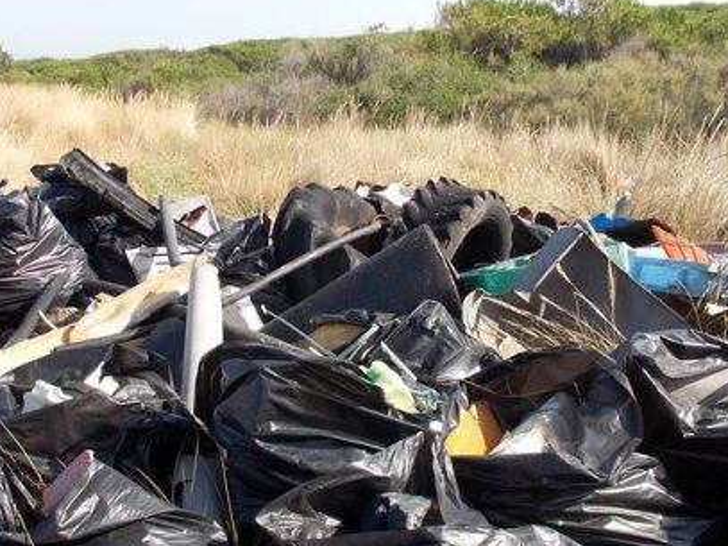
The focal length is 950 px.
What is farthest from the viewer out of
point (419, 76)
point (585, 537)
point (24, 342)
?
point (419, 76)

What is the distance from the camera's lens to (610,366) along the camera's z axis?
2009 millimetres

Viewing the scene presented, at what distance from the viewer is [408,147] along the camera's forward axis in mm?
9218

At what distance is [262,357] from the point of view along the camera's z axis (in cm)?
199

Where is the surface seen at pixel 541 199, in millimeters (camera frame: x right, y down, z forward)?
(1157, -478, 6217)

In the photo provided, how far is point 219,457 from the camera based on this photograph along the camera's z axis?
6.25 feet

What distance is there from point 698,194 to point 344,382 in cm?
397

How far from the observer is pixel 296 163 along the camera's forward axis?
25.2 ft

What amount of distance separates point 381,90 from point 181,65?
14043 mm

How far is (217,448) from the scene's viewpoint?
1.92 metres

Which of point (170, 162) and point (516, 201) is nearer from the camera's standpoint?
point (516, 201)

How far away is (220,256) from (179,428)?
206cm

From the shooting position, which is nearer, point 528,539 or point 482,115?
point 528,539

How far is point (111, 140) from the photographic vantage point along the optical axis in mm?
10598

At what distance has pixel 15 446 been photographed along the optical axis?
189cm

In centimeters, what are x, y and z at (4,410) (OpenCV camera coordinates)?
(-80, 31, 210)

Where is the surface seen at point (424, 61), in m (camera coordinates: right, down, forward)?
(1.09, -3.77, 17.08)

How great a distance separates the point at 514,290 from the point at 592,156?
15.9ft

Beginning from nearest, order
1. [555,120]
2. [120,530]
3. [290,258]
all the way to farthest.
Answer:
1. [120,530]
2. [290,258]
3. [555,120]

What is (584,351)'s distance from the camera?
204 centimetres

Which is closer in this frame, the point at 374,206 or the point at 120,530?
the point at 120,530

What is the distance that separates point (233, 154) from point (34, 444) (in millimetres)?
6618

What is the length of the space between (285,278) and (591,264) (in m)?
1.16
